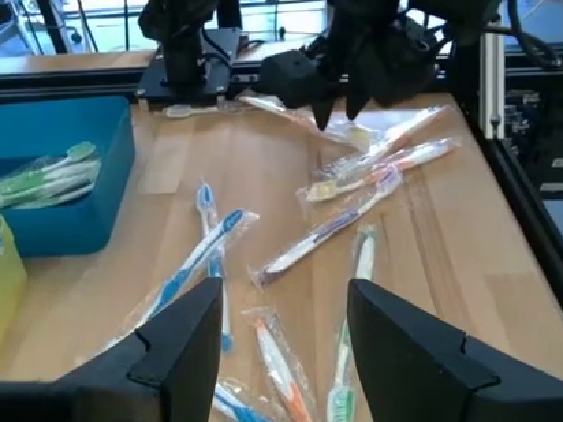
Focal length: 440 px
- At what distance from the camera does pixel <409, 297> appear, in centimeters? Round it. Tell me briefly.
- Relative to the camera, pixel <409, 297> sits at a depth of 36 cm.
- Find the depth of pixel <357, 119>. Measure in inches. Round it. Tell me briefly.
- The distance between the lens and pixel <357, 119> is 22 in.
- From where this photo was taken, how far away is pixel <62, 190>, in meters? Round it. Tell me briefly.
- From the lens, pixel <62, 190> is about 0.45 m away.
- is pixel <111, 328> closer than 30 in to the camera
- yes
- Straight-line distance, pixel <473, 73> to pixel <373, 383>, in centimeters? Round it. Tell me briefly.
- The segment joining pixel <473, 73> and pixel <373, 383> has a length of 55 cm.
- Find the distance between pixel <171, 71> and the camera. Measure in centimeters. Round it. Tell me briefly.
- The estimated depth of pixel <171, 71> from the camera is 58 cm.
